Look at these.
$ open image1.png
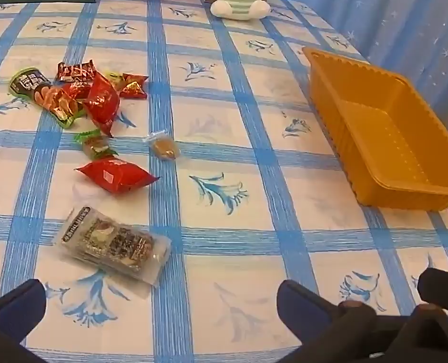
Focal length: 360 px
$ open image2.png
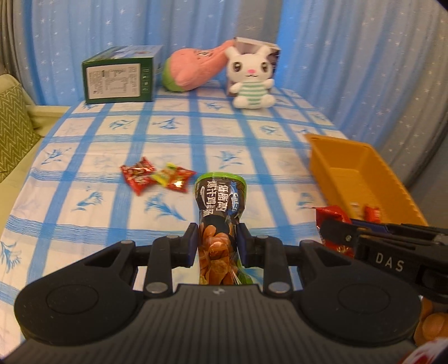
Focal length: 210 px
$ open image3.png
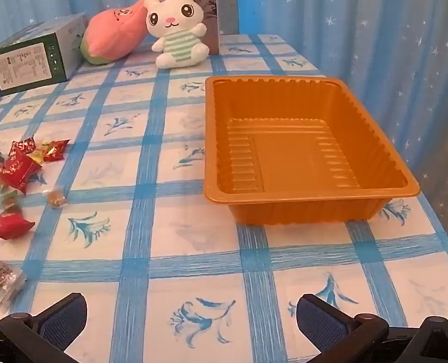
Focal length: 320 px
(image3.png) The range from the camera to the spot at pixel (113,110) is 545 mm.
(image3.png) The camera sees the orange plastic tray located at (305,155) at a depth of 437 mm.
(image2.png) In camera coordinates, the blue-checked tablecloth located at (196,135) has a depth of 440 mm.
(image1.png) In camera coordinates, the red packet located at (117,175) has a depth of 296 mm.
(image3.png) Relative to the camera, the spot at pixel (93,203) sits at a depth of 372 mm.
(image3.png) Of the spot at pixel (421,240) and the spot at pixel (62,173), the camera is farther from the spot at pixel (62,173).
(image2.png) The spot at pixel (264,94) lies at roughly 541 mm from the camera.
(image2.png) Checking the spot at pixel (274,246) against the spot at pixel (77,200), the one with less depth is the spot at pixel (274,246).
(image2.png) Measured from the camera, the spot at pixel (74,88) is 890 mm away.
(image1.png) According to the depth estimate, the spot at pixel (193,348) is 240 mm from the camera.
